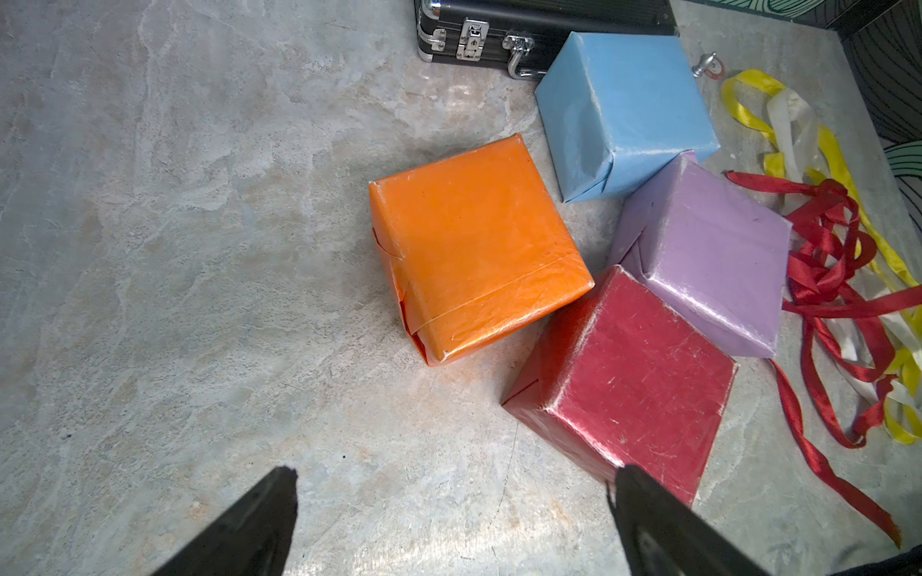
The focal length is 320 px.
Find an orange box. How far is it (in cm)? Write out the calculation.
Location: (484, 267)
Edges: (429, 164), (512, 331)
Apparent span = sqrt((512 - 429)^2 + (331 - 164)^2) = 186 px
Real span: about 13.1 cm
Depth = focal length * real span / apparent span = 320 * 13.1 / 186 = 22.5 cm
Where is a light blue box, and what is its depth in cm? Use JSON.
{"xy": [622, 109], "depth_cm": 29.8}
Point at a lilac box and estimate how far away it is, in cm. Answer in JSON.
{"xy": [699, 241], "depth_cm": 28.2}
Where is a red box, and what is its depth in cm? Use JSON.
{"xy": [619, 390], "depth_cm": 23.8}
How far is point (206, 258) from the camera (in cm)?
26.9
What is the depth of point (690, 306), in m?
0.269
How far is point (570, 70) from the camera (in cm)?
31.9
